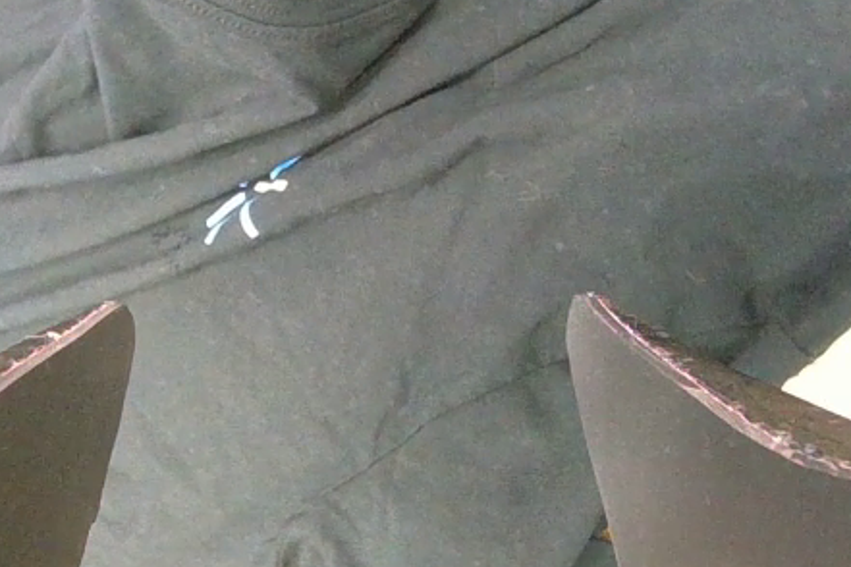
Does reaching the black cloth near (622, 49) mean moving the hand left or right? Right
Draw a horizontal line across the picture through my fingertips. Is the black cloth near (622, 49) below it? No
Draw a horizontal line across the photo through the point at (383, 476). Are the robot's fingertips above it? Yes
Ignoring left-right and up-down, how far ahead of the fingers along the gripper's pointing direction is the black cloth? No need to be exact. Around 9 centimeters
